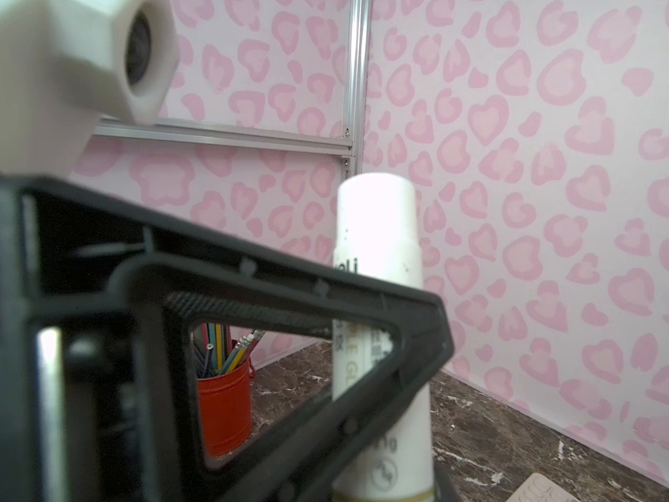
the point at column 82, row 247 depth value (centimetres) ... 5
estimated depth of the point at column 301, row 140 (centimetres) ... 68
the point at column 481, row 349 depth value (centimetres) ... 62
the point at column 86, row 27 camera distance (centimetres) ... 9
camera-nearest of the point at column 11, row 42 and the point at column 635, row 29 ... point at column 11, row 42
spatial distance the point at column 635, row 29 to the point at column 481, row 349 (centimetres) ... 52
